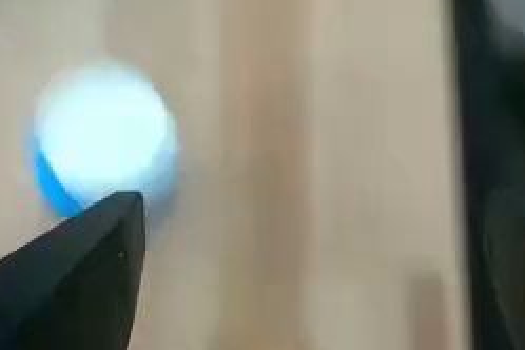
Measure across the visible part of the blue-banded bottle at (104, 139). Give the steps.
Real size ~ 3.1 cm
Edge pixels: (30, 139), (178, 139)
Apparent size = 178 - 30 = 148 px
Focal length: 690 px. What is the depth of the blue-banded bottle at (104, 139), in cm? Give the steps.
Distance = focal length * real size / apparent size = 690 * 3.1 / 148 = 14.5 cm
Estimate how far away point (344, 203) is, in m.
0.256
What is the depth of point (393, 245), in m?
0.256
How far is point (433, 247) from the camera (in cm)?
26.0
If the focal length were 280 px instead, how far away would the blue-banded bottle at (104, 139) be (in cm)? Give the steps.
Distance = focal length * real size / apparent size = 280 * 3.1 / 148 = 5.9 cm
